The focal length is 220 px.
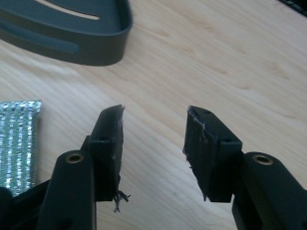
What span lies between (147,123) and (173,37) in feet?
0.42

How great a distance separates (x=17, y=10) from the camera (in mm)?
212

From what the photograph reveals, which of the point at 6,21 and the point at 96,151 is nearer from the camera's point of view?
the point at 96,151

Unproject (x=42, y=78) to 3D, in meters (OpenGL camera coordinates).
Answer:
(-0.101, 0.033, -0.187)

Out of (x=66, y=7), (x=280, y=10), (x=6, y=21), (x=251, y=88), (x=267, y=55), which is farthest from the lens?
(x=280, y=10)

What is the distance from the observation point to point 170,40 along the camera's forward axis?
268 mm

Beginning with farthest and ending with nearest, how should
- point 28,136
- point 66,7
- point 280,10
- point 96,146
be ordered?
point 280,10, point 66,7, point 28,136, point 96,146

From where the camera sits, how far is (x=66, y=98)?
7.35 inches

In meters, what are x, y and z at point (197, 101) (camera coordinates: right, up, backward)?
(0.046, 0.014, -0.235)

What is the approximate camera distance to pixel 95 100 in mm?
195

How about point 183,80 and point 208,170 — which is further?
point 183,80

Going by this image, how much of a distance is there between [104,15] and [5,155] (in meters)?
0.18

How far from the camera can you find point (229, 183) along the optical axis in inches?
3.14

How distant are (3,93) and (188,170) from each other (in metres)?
0.17

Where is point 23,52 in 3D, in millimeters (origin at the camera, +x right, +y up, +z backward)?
(-123, 60, -193)

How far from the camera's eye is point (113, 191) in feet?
0.26

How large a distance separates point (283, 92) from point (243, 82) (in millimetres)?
59

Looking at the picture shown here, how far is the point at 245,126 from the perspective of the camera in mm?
240

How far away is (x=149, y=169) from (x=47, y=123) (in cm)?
9.4

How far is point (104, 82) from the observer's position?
0.21m

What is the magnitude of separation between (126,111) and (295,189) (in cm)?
15.6

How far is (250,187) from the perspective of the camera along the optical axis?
0.07 meters

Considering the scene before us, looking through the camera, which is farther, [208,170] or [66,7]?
[66,7]
